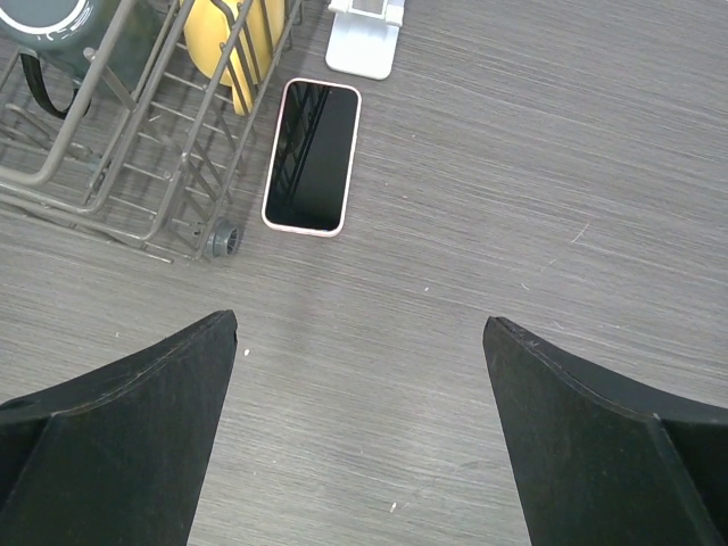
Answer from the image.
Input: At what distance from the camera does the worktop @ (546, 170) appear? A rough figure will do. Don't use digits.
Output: Eighteen inches.
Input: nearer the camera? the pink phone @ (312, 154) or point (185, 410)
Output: Point (185, 410).
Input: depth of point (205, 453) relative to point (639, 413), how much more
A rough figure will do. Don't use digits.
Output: Two inches.
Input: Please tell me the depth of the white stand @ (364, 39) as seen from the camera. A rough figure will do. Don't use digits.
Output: Eighteen inches.
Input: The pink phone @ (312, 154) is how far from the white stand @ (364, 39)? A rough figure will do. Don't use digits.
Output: Five inches.
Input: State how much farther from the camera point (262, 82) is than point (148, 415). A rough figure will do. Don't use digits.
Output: Ten inches.
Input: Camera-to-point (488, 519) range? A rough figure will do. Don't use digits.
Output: Fifteen inches.
